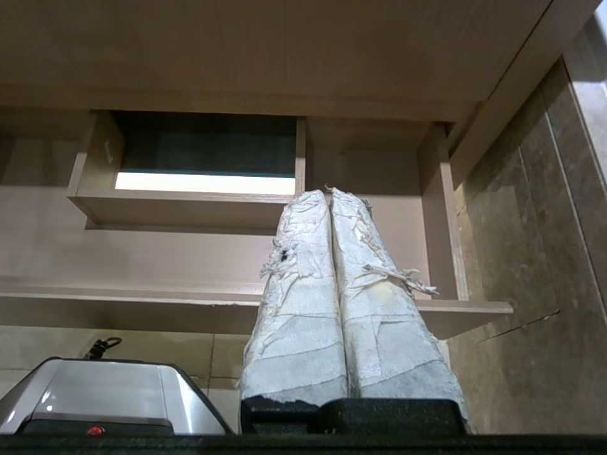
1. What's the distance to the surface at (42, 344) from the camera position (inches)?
35.9
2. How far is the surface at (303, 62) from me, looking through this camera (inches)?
23.1
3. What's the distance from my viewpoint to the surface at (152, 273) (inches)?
28.7
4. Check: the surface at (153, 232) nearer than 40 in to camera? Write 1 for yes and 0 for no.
1
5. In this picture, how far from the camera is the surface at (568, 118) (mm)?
581
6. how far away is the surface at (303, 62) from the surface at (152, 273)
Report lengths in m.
0.447
